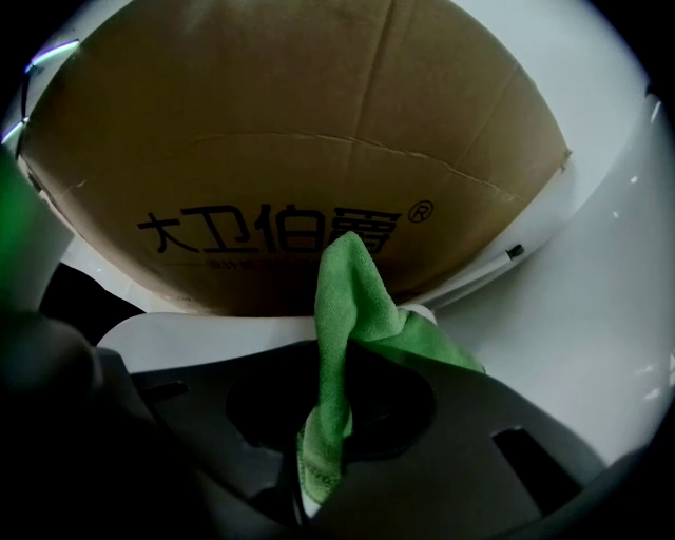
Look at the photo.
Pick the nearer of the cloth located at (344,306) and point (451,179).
the cloth located at (344,306)
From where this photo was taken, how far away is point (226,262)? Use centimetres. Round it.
about 20 cm
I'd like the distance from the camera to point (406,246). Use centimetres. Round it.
about 22 cm
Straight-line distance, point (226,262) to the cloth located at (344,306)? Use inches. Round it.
about 8 in
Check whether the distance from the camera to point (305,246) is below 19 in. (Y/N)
Y
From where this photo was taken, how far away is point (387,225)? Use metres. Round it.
about 0.19 m
